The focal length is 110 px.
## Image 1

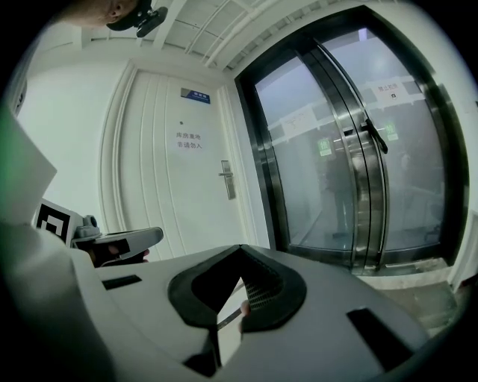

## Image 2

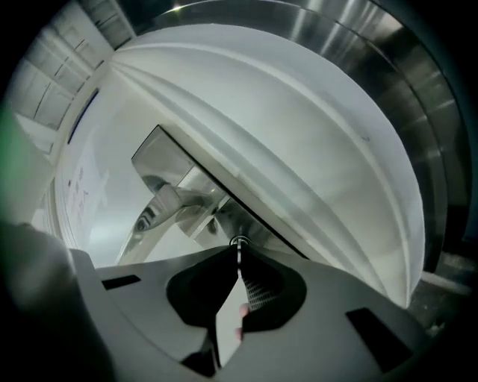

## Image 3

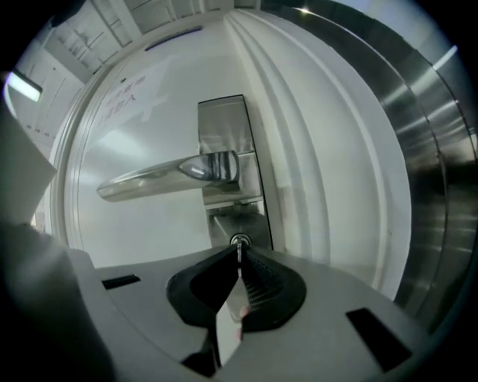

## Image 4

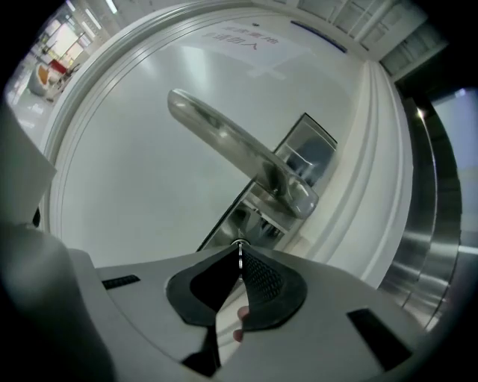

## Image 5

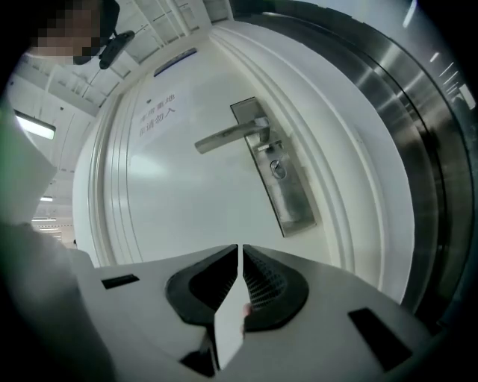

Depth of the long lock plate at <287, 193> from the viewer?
8.0 inches
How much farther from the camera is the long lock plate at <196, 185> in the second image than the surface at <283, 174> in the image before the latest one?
2.2 inches
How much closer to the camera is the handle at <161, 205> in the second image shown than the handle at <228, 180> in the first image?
34.2 inches
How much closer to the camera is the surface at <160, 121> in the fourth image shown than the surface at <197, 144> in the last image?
1.8 inches
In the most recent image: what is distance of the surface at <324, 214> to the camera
6.9 inches
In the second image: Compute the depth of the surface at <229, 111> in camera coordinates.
3.8 inches
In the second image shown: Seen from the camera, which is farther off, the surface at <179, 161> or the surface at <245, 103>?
the surface at <179, 161>
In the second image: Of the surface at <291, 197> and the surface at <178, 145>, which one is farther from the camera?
the surface at <178, 145>
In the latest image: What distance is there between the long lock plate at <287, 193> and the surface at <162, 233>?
12.6 inches
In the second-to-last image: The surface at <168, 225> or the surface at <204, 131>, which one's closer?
the surface at <204, 131>
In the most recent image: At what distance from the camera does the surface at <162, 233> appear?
10.0 inches
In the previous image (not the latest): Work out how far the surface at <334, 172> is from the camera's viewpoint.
5.0 inches
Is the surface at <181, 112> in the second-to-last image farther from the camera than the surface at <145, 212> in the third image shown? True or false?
false
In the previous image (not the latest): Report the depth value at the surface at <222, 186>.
5.1 inches
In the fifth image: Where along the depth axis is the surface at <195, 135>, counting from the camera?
10.4 inches
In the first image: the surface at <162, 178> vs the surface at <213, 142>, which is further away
the surface at <213, 142>
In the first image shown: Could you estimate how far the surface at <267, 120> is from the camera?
43.1 inches
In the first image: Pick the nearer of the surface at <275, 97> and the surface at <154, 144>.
the surface at <154, 144>
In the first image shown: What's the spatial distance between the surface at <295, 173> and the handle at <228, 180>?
24.6 inches
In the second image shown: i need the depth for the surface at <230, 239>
4.5 inches
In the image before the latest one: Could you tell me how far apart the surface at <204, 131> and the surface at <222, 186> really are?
2.8 inches
